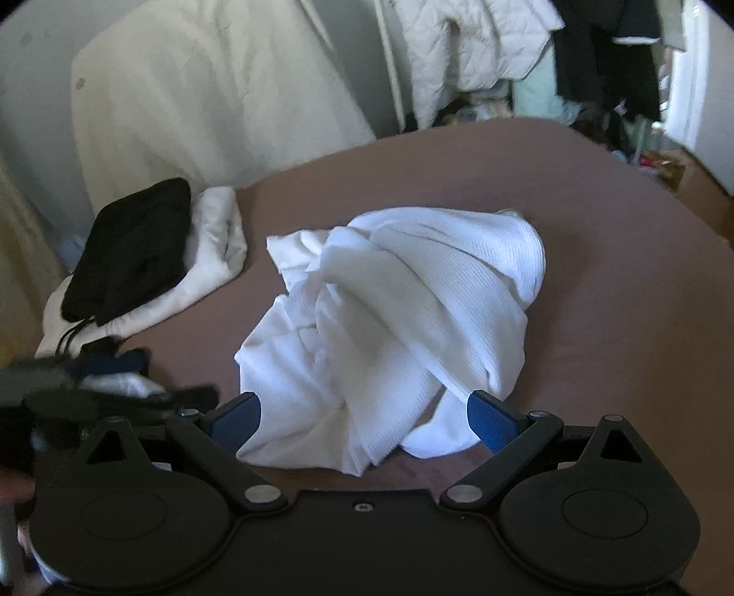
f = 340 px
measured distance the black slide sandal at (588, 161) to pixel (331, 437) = no black slide sandal in this image
Euclidean pixel (364, 470)–the brown bed sheet at (620, 321) = 31.8 centimeters
the folded black garment at (131, 250) ↔ pixel (256, 343) distance = 31.3 centimeters
